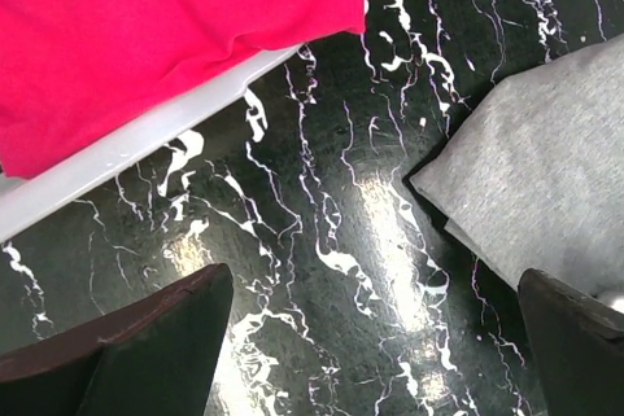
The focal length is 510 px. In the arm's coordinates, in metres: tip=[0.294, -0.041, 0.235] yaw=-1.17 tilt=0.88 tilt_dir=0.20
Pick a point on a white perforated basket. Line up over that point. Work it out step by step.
White perforated basket: pixel (4, 206)
Where the gripper would land: (306, 234)
Offset right in the image ≈ -0.148 m
Offset up in the image ≈ 0.018 m
Image right, in the arm's axes = (cos(yaw), sin(yaw)) = (cos(-1.17), sin(-1.17)) = (0.390, -0.921)
Image up, in the arm's axes = (-sin(yaw), cos(yaw)) = (0.921, 0.390)
Move = offset right × image right + offset up × image up = -0.148 × (0.390, -0.921) + 0.018 × (0.921, 0.390) = (-0.041, 0.143) m
Target = tip + move = (0.294, -0.041) + (-0.041, 0.143) = (0.253, 0.102) m
Length of the move = √((-0.041)² + 0.143²) = 0.149 m
Already lined up (within 0.02 m)? 0.149 ≥ 0.02, so no
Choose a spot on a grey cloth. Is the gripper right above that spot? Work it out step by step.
Grey cloth: pixel (577, 175)
Where the gripper would land: (306, 234)
Offset right in the image ≈ 0.187 m
Offset up in the image ≈ 0.044 m
Image right, in the arm's axes = (cos(yaw), sin(yaw)) = (cos(-1.17), sin(-1.17)) = (0.390, -0.921)
Image up, in the arm's axes = (-sin(yaw), cos(yaw)) = (0.921, 0.390)
Move = offset right × image right + offset up × image up = 0.187 × (0.390, -0.921) + 0.044 × (0.921, 0.390) = (0.113, -0.155) m
Target = tip + move = (0.294, -0.041) + (0.113, -0.155) = (0.407, -0.196) m
Length of the move = √(0.113² + (-0.155)²) = 0.192 m
Lined up (within 0.02 m)? 0.192 ≥ 0.02, so no
